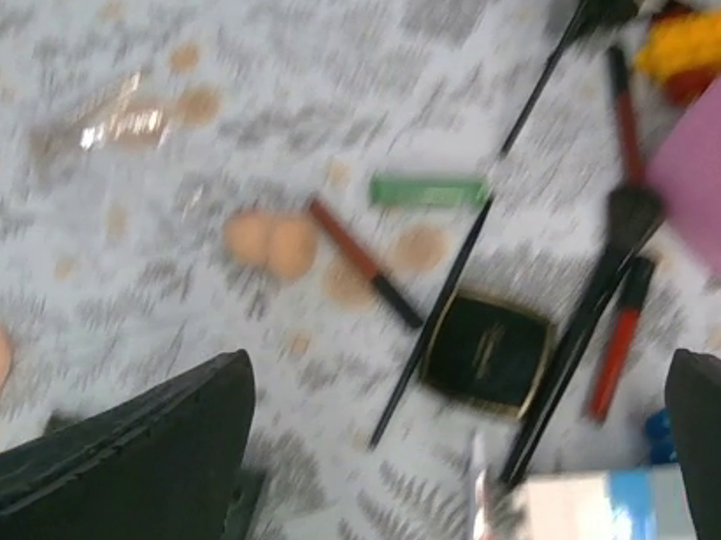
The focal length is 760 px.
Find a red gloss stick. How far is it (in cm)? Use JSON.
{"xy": [641, 267], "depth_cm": 43.6}
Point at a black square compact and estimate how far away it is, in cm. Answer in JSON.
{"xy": [492, 337], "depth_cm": 41.6}
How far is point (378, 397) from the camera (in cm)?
42.6
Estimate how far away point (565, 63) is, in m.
0.493
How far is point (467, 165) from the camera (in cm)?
47.0
